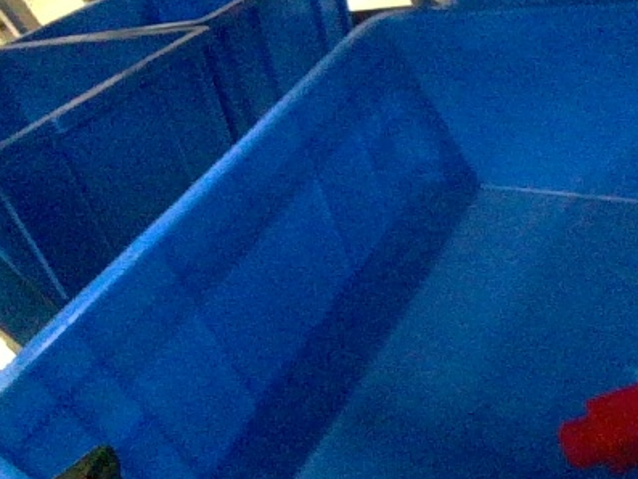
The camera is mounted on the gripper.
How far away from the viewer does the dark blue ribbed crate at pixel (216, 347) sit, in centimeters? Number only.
40.7
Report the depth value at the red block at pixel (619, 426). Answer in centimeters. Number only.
33.7
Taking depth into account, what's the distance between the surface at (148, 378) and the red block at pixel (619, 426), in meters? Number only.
0.261
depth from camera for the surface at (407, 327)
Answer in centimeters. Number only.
47.5
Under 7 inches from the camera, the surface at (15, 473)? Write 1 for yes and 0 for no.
0
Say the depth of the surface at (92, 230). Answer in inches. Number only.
24.7
